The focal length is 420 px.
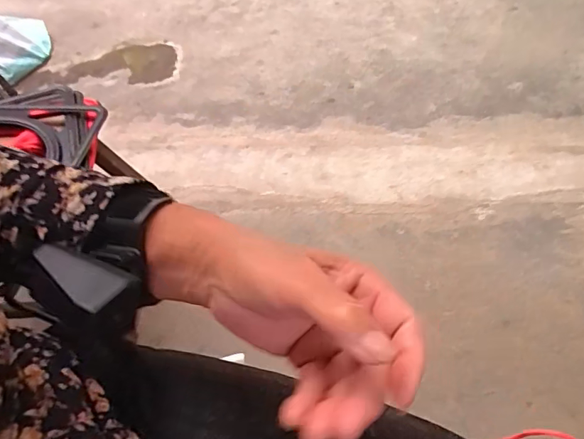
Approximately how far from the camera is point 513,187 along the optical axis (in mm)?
939

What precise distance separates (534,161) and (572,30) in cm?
65.7

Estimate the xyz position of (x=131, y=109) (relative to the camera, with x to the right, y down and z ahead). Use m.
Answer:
(-0.463, -0.334, 1.328)

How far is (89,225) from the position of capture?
0.291 meters

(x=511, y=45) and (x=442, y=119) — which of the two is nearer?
(x=442, y=119)

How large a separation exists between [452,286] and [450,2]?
1136 mm

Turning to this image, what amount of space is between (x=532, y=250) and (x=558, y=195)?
7.05 inches

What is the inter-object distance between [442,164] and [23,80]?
1.342 m

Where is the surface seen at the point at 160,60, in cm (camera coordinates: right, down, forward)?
(-43.2, -54.2, 147.6)

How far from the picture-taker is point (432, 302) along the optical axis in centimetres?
82.0

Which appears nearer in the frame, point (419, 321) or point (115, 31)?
point (419, 321)

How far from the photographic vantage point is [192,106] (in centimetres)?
134.6

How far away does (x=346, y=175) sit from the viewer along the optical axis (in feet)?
3.392

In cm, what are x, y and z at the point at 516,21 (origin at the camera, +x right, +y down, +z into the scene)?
(77.7, -68.5, 129.5)

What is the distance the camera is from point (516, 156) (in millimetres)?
1006

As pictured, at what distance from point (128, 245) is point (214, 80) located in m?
1.246

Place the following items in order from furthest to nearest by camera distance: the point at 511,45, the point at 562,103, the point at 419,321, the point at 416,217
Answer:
the point at 511,45 → the point at 562,103 → the point at 416,217 → the point at 419,321

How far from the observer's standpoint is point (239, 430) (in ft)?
1.032

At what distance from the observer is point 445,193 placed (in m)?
0.956

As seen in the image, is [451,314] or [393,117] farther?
[393,117]

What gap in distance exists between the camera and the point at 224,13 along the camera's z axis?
160.8 cm

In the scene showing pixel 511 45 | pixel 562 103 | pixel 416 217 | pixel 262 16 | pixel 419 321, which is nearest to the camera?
pixel 419 321

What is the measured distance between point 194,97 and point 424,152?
2.461 ft
